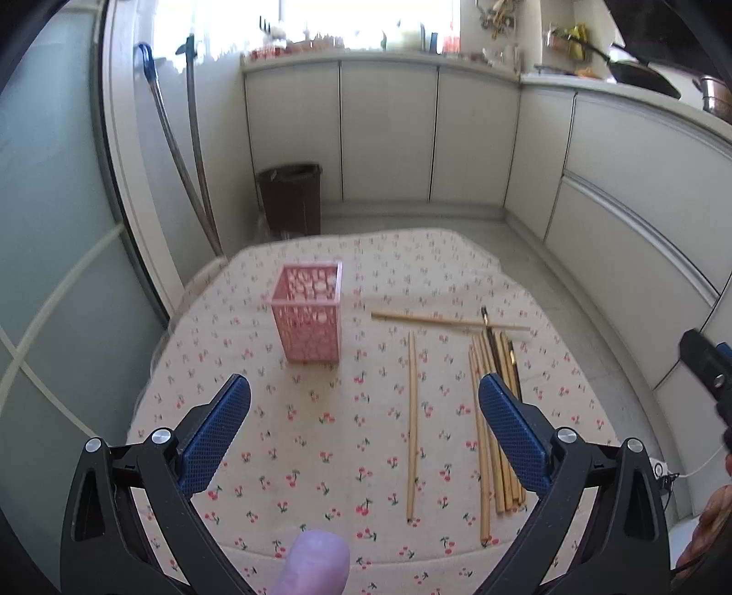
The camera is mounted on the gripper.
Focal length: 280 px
Input: What does the pink basket at x=319, y=329 measure across?
Output: about 7.1 centimeters
Input: Compute the depth of the pink basket at x=319, y=329 in camera coordinates.
Output: about 30.5 centimeters
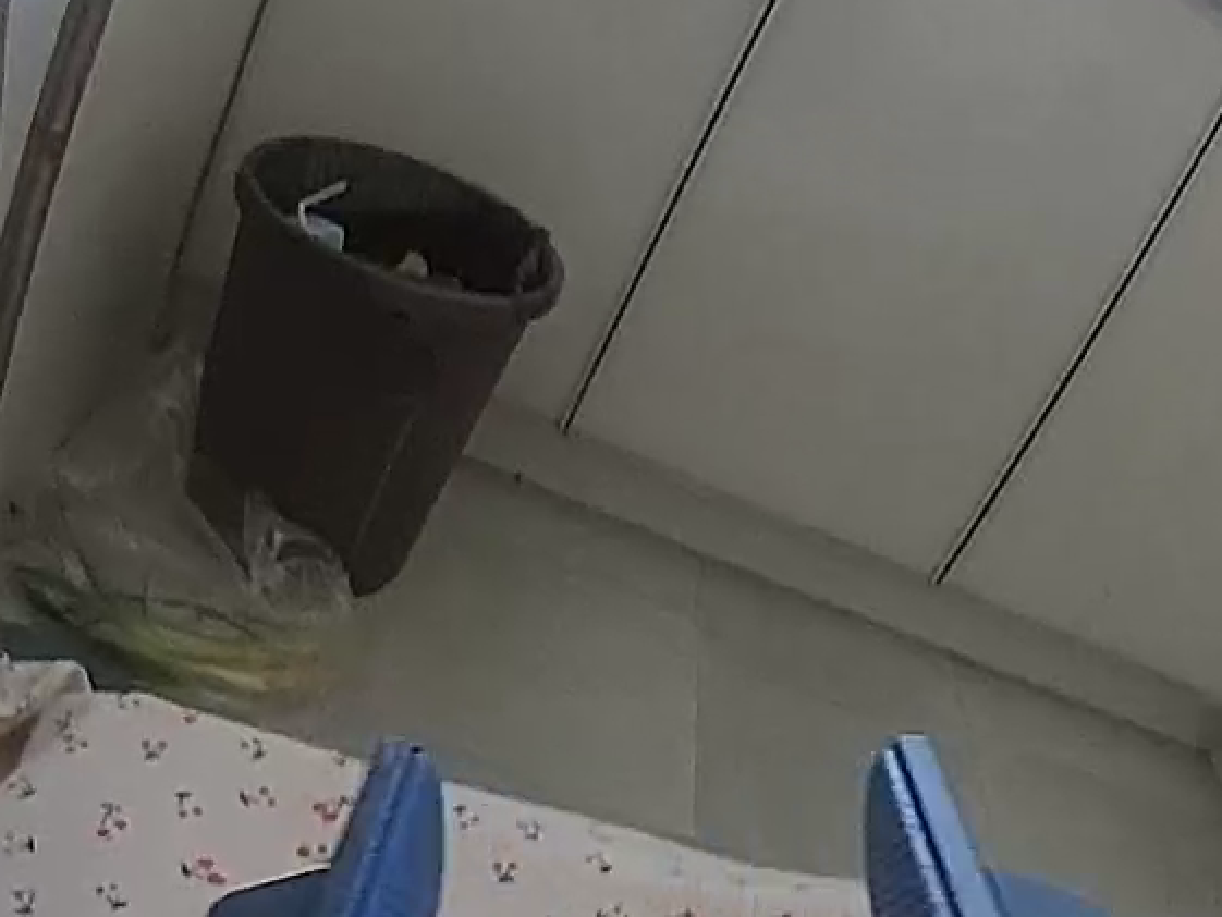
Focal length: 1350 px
Input: What does the dark bin at x=353, y=377 measure across?
Output: about 21.0 centimeters
Input: Compute the depth of the dark bin at x=353, y=377 in camera coordinates.
Output: about 93.2 centimeters
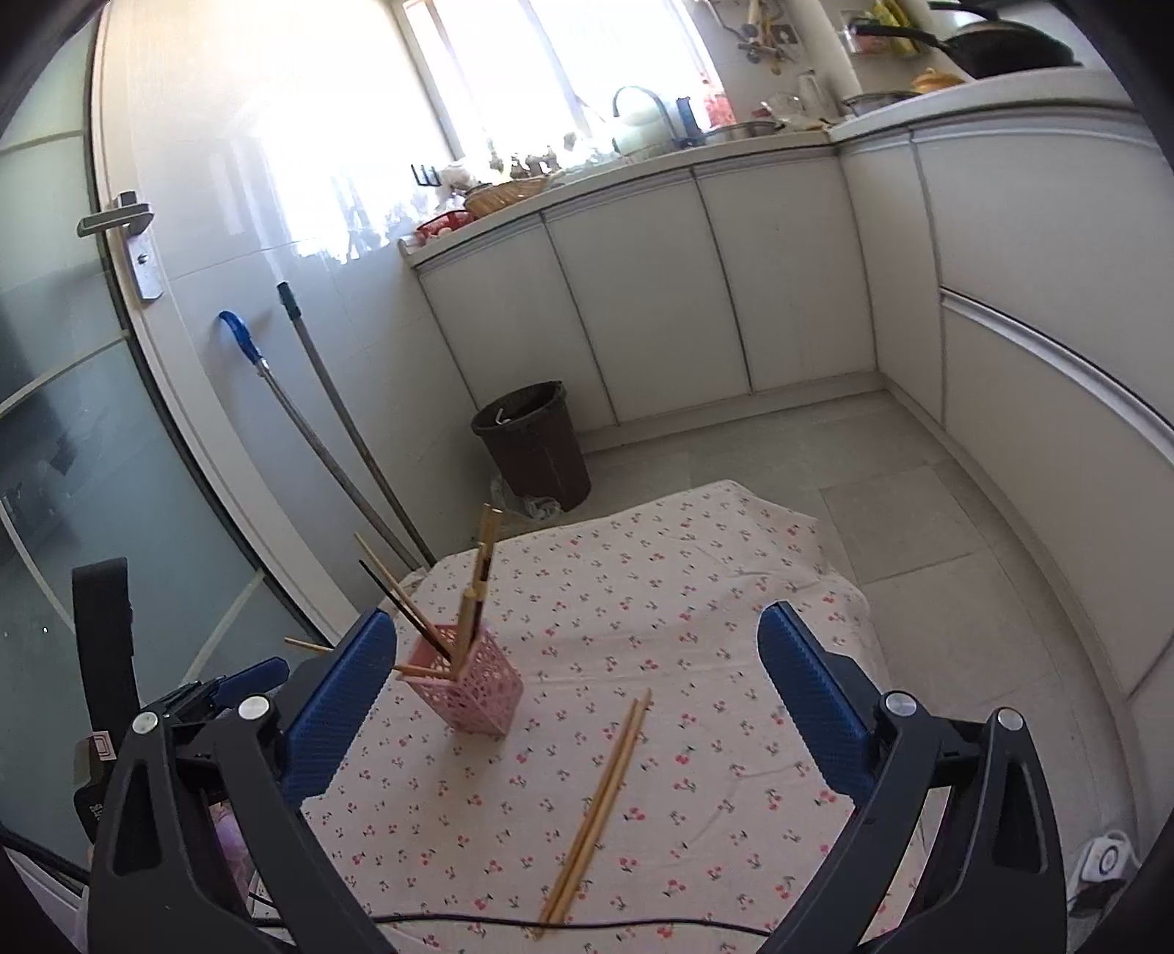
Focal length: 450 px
Input: What does the waste bin at x=527, y=432 measure across?
Output: about 21.3 centimeters
Input: Compute the depth of the pink lattice holder at x=478, y=700 in camera coordinates.
Output: about 37.4 centimeters
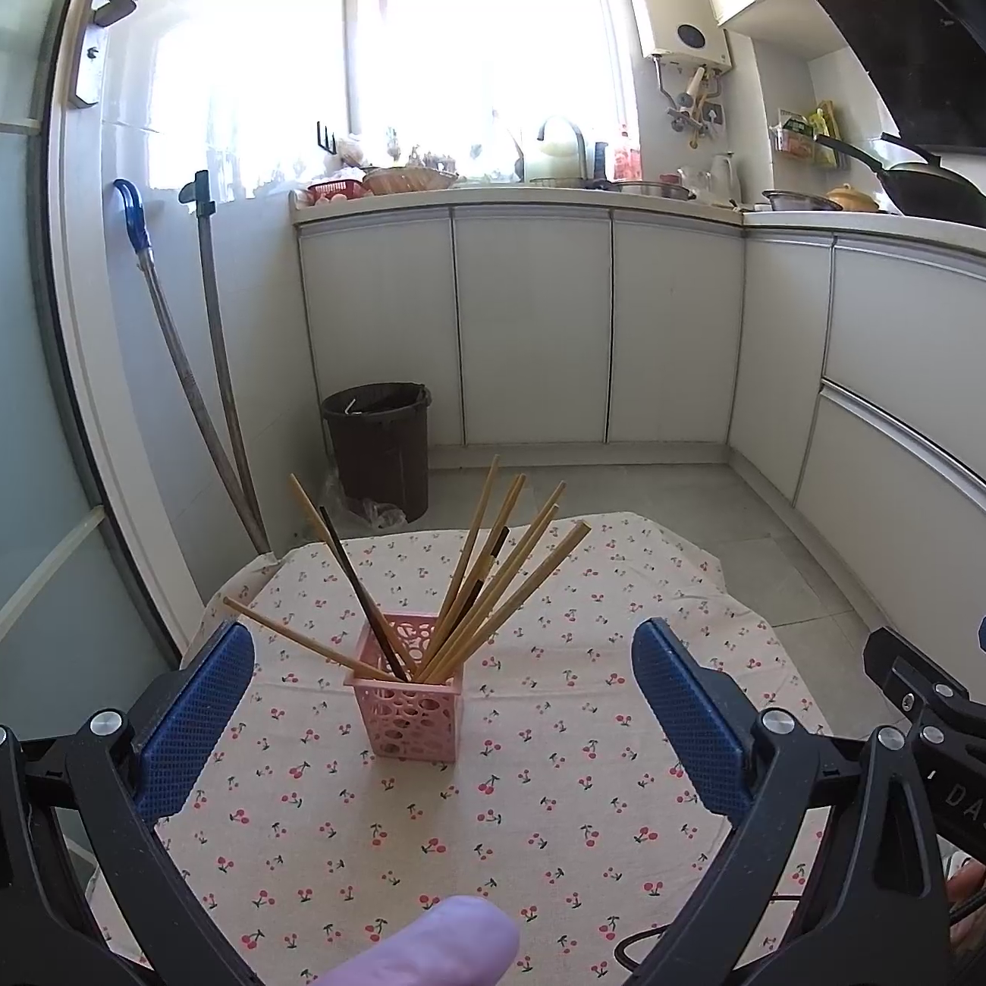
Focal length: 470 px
Input: Compute the depth of the dark bin at x=375, y=422 in camera coordinates.
Output: about 98.2 centimeters
